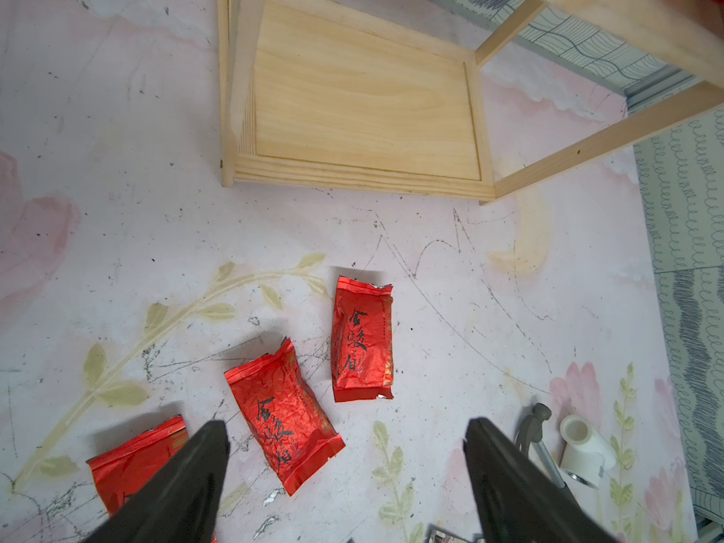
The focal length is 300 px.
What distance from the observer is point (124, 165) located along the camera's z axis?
221 mm

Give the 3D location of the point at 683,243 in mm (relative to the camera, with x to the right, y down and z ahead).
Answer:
(586, -49, 587)

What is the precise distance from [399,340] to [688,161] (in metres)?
0.671

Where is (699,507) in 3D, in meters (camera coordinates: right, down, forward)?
(0.572, 0.375, 0.557)

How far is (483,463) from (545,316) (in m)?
0.384

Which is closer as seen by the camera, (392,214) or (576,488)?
(392,214)

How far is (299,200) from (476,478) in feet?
0.794

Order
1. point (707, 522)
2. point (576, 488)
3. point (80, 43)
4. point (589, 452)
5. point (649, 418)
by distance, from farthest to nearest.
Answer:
1. point (707, 522)
2. point (649, 418)
3. point (576, 488)
4. point (589, 452)
5. point (80, 43)

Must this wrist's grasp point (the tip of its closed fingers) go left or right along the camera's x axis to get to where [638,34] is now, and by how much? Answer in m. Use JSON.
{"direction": "right", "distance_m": 0.130}

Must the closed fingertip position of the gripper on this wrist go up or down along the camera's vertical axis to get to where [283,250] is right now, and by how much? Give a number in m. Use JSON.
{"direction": "up", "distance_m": 0.066}

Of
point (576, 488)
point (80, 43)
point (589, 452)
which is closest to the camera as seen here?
point (80, 43)

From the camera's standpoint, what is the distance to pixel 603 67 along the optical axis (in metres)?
0.575

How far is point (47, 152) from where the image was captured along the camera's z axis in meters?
0.201

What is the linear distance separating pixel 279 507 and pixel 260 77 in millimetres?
334

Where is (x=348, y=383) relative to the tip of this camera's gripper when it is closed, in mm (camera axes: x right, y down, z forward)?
(-7, 40, 164)

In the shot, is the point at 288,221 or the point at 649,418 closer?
the point at 288,221

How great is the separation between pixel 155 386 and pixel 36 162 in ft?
0.550

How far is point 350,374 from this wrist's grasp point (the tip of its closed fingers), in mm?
167

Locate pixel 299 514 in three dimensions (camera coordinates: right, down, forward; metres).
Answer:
(-0.051, 0.184, 0.249)

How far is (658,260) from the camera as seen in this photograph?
616mm

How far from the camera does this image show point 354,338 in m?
0.261

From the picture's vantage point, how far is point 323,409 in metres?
0.269

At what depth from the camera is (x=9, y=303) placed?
18.4 cm

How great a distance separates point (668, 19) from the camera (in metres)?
0.150

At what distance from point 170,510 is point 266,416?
166mm

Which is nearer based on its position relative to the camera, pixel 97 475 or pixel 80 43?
pixel 97 475

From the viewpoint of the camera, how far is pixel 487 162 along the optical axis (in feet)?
1.209
